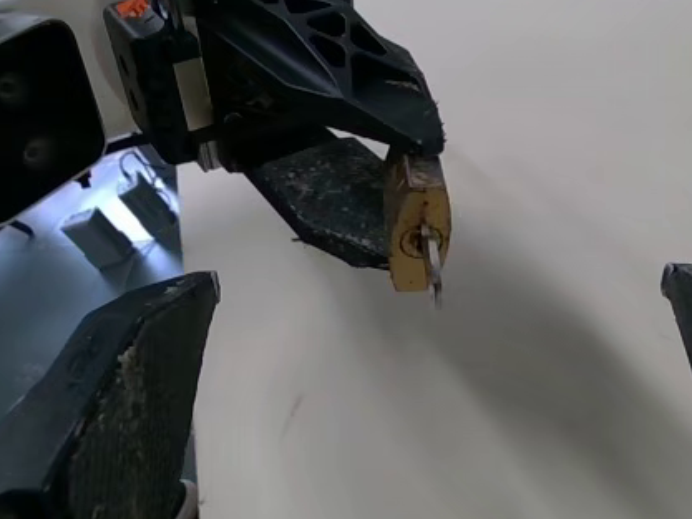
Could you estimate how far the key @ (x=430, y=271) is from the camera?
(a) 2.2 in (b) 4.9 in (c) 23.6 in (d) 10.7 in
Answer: (b)
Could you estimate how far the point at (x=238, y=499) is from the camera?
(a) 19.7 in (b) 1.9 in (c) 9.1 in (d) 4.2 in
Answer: (c)
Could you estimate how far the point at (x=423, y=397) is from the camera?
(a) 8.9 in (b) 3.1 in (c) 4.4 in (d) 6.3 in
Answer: (a)
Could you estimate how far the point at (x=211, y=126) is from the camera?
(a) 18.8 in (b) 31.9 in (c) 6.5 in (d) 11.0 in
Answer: (c)
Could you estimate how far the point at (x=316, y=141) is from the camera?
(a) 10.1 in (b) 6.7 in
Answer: (b)
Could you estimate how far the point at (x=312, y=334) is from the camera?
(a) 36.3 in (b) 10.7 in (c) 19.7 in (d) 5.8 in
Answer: (b)
